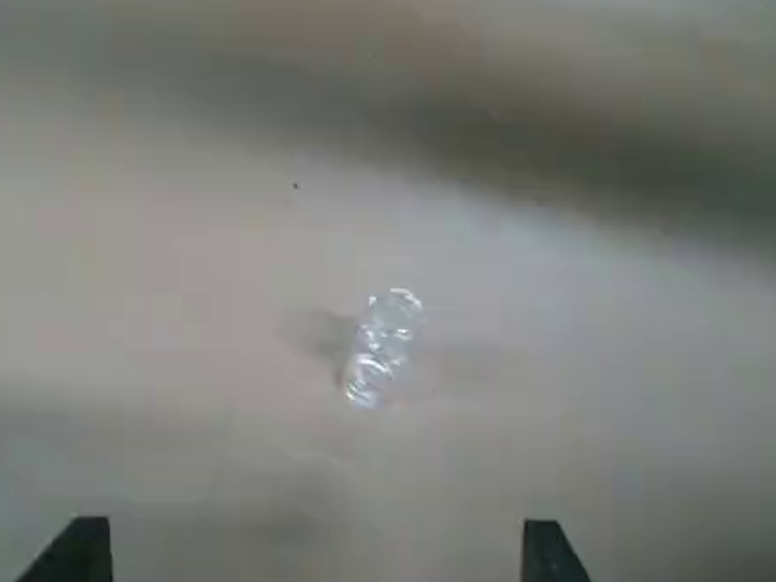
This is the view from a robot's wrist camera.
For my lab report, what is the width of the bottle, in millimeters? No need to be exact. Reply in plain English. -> roughly 29 millimetres
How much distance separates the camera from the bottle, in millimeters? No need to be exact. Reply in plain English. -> 377 millimetres.
